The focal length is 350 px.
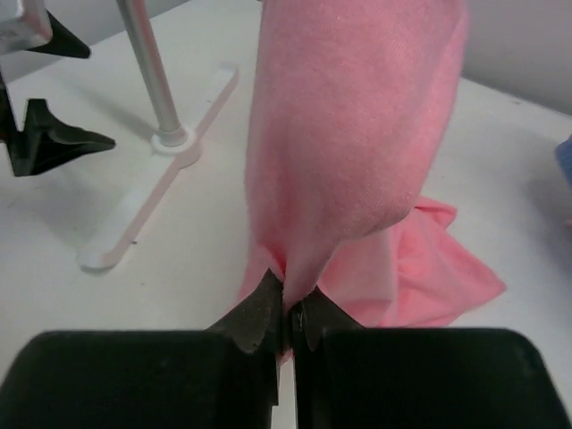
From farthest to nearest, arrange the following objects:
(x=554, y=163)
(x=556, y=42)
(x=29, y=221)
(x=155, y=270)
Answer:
1. (x=556, y=42)
2. (x=554, y=163)
3. (x=29, y=221)
4. (x=155, y=270)

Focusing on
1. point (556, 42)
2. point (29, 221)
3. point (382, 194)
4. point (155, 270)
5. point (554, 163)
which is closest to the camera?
point (382, 194)

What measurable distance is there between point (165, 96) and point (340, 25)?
348 millimetres

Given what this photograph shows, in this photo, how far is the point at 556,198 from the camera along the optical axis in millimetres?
399

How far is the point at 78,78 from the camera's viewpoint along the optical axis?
573 mm

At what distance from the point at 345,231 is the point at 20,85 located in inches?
26.96

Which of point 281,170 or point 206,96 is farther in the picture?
point 206,96

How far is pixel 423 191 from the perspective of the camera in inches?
16.21

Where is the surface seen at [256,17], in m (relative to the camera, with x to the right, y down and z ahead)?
(-0.057, -0.393, 0.684)

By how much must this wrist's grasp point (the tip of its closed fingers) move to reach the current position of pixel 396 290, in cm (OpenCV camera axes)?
(9.4, 3.8, 14.4)

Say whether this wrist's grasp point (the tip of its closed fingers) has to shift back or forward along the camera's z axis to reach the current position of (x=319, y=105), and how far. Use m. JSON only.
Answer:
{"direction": "back", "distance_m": 0.064}

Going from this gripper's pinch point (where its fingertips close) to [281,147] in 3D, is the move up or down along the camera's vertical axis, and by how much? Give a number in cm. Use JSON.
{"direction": "up", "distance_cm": 4.2}

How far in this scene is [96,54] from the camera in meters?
0.617

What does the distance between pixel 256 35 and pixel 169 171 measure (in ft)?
1.193

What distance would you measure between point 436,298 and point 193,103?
42.1cm

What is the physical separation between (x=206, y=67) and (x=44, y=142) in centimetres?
36.9

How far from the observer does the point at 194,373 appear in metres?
0.032

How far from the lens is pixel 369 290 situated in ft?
0.879

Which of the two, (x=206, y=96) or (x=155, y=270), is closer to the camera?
(x=155, y=270)

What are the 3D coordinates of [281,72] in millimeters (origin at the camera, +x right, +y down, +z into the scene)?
(-1, -37, 90)

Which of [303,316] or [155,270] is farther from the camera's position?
[155,270]

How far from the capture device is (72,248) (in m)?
0.377

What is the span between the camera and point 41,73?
0.583 metres

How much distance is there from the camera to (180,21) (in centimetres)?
67.9

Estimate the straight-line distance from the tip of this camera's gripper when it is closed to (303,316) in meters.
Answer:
0.060

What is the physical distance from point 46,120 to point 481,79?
614 mm

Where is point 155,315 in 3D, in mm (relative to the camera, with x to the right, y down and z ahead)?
(-122, 92, 330)
